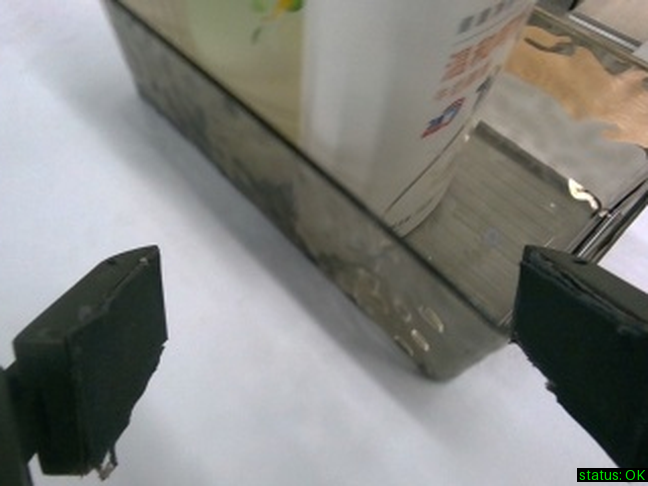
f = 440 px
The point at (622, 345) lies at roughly 0.070 m from the camera.
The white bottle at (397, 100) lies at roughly 0.138 m from the camera.
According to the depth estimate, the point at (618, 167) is 0.239 m from the camera.
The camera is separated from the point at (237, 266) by 0.226 m.
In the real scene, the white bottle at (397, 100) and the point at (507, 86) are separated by 0.152 m, point to point.
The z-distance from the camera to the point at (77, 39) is 0.305 m.
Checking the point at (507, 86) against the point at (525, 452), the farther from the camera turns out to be the point at (507, 86).
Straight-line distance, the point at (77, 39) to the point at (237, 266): 0.221 m.
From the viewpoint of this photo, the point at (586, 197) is 0.258 m away.
